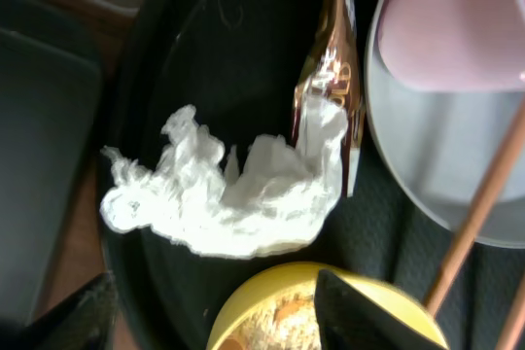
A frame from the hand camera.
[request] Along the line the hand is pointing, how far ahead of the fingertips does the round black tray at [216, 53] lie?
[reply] 10.4 cm
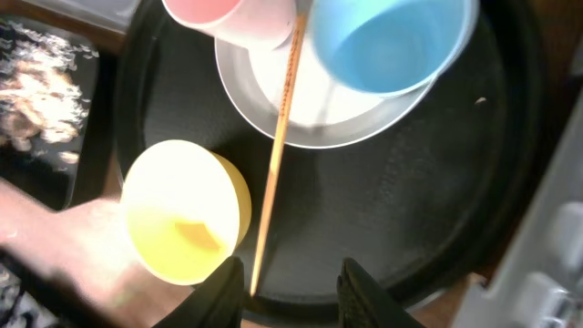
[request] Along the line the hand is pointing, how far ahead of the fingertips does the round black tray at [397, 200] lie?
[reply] 12.7 cm
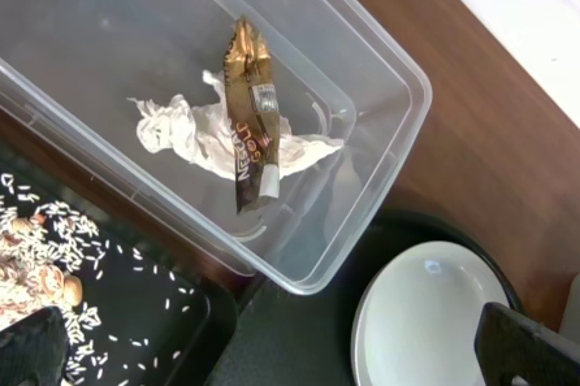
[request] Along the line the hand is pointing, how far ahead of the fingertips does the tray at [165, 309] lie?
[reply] 16.6 cm
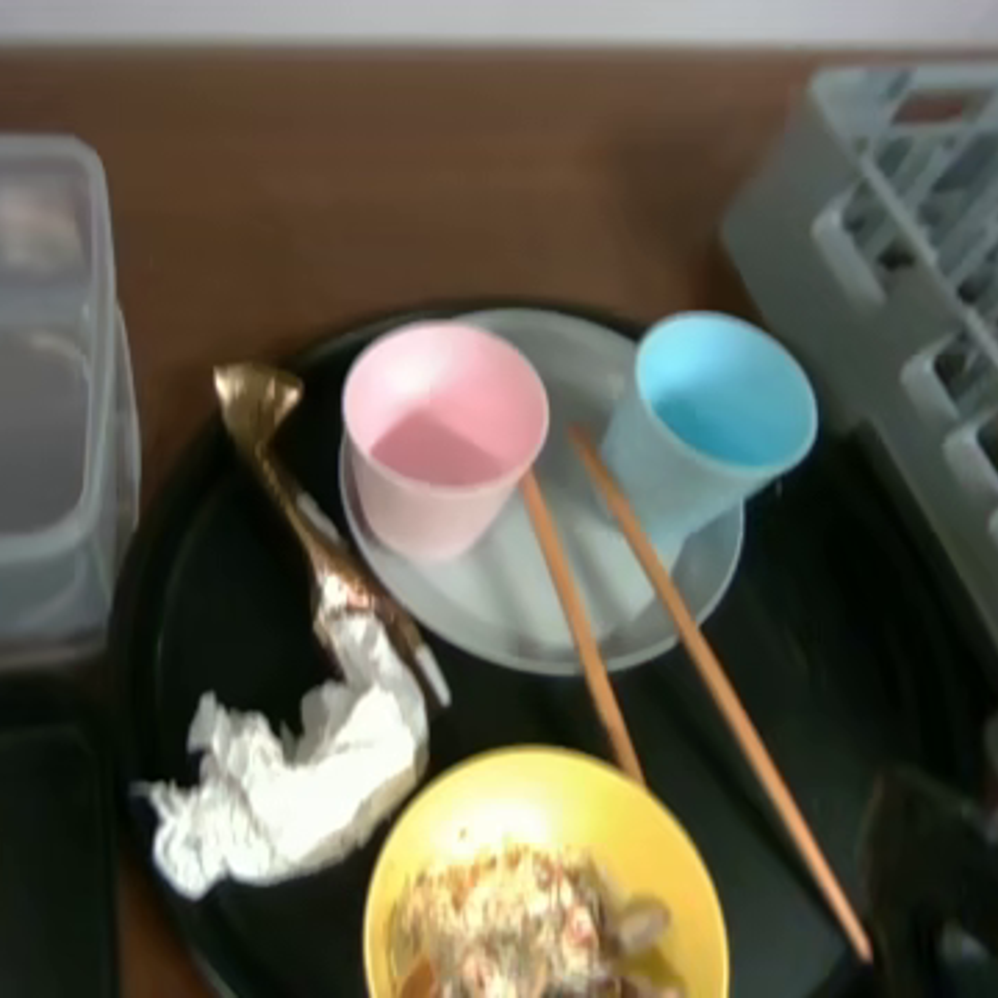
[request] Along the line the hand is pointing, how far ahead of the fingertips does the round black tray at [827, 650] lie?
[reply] 26.9 cm
